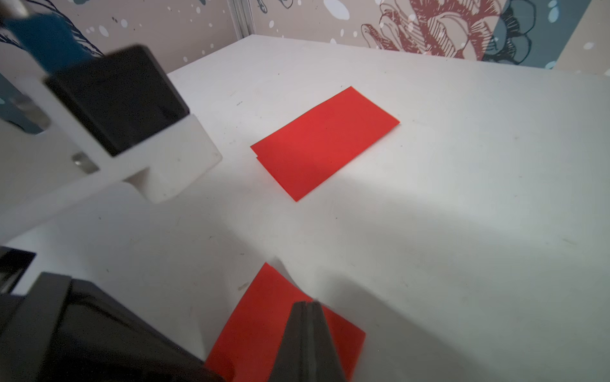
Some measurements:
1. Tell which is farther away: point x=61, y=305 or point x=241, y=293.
Point x=241, y=293.
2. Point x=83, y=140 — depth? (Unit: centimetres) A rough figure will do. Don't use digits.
Six centimetres.
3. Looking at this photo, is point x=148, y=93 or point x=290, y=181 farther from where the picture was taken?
Point x=290, y=181.
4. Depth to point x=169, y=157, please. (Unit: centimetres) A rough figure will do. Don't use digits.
Eight centimetres.
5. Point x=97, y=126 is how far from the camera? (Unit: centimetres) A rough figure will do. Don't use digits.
Six centimetres.
